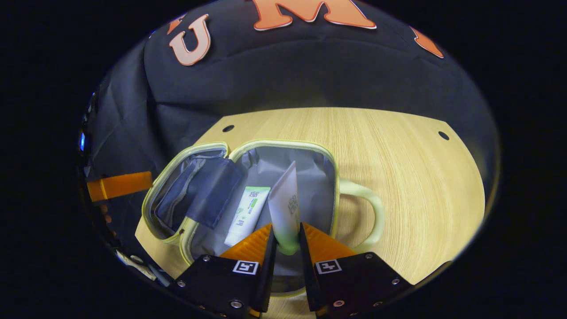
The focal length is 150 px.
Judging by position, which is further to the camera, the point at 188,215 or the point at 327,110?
the point at 327,110

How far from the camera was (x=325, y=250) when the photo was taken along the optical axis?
0.089m

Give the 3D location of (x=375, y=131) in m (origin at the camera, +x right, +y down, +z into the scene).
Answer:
(0.276, -0.140, 0.350)

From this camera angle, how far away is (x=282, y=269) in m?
0.163

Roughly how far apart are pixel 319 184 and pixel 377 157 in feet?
0.558

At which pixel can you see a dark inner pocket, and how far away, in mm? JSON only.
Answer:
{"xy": [208, 190], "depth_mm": 230}

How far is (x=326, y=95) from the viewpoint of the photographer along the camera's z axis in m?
0.456

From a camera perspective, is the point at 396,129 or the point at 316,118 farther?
the point at 316,118

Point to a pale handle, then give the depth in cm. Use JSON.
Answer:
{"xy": [380, 212], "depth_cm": 17.8}

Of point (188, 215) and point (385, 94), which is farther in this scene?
point (385, 94)

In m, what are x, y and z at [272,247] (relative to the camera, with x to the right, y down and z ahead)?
(-0.007, 0.066, 0.101)

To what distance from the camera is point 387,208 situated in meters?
0.209

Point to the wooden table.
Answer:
(407, 168)

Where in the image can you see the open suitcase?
(284, 144)

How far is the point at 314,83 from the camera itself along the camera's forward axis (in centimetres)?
42.2

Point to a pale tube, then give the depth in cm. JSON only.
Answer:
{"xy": [285, 208], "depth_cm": 10.5}

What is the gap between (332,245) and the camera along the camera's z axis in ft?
0.307

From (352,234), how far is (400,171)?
0.650ft

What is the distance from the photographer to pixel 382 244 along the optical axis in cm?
17.0

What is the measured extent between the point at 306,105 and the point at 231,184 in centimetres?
46.8

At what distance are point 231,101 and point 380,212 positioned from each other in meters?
0.697

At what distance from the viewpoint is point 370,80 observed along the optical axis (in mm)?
330
